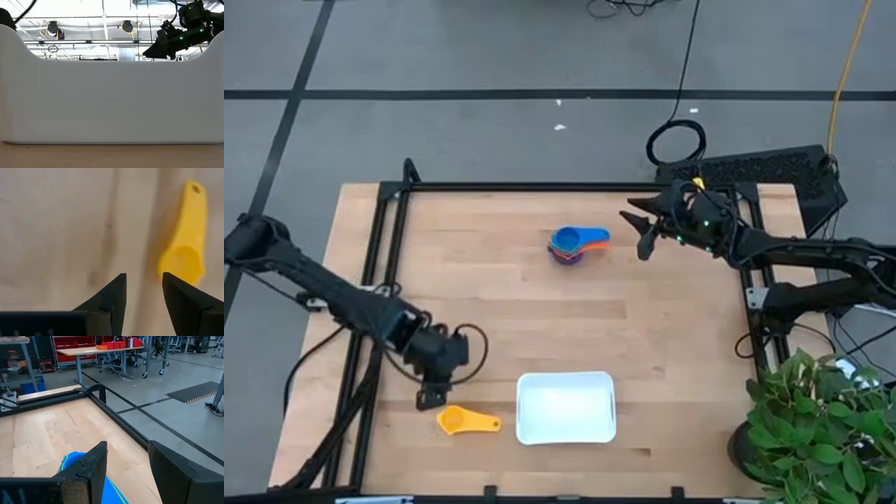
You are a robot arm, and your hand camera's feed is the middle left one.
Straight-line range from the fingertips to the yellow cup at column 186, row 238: 87 millimeters.
